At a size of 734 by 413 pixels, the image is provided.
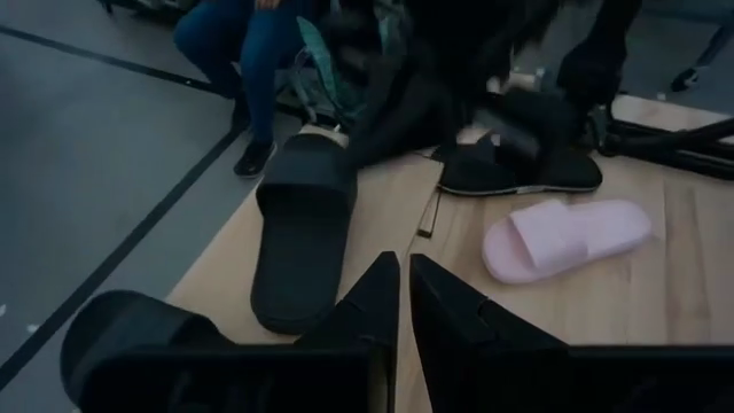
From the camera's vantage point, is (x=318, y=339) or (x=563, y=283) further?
(x=563, y=283)

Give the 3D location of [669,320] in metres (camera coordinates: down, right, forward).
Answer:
(0.144, 0.391, 0.479)

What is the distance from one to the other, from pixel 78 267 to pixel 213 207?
0.564m

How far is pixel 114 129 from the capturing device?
198.2 centimetres

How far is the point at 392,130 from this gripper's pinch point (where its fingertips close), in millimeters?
136

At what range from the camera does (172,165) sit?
1.808 m

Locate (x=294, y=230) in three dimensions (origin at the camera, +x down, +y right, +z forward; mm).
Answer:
(20, -74, 366)

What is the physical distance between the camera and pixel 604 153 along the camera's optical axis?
2.159 feet

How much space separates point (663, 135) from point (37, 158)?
98.22 inches

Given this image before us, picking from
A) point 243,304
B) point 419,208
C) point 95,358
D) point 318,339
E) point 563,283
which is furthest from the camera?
point 563,283

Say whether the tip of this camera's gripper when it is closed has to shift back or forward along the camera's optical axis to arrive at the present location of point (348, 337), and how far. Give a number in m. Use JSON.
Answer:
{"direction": "back", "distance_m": 0.049}

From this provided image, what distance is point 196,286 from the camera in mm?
360

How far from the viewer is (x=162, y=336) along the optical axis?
0.276m

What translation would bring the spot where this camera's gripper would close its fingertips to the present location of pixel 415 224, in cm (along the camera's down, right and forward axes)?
(-0.4, 4.0, 29.4)

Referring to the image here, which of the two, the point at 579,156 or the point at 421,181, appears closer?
the point at 421,181

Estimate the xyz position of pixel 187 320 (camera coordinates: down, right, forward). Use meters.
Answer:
(0.087, -0.143, 0.290)

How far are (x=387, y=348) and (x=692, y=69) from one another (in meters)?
2.813

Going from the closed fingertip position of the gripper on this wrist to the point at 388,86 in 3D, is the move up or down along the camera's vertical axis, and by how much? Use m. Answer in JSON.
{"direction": "up", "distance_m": 0.097}

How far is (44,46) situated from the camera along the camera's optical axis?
2479 millimetres

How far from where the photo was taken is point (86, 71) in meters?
2.310

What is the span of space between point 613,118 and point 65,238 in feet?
6.477

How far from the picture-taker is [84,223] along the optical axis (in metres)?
1.610

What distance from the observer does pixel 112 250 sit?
4.991 ft

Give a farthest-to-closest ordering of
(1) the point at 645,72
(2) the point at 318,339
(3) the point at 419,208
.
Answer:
(1) the point at 645,72, (3) the point at 419,208, (2) the point at 318,339

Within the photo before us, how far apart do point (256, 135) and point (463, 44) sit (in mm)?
1628

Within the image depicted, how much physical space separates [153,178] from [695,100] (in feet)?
9.356

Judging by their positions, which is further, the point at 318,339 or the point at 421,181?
the point at 421,181
